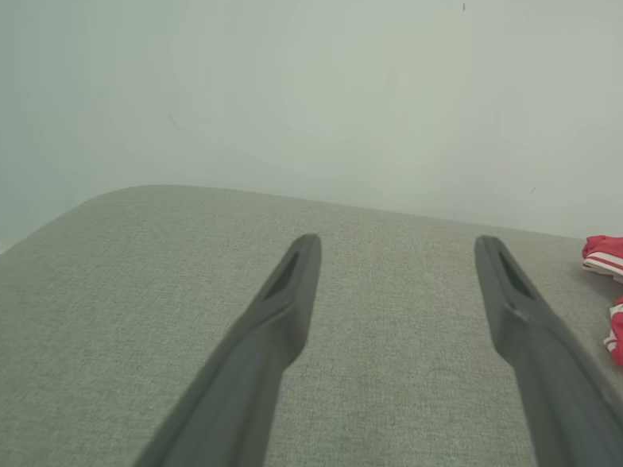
Estimate the camera's range to the surface at x=458, y=165.
I'd say 59.6 cm.
Could you tell me how far apart the surface at x=519, y=428 and the surface at x=57, y=456 really are?
Estimated: 24.4 cm.
The surface at x=121, y=323 is it farther from camera than the surface at x=519, y=428?
Yep
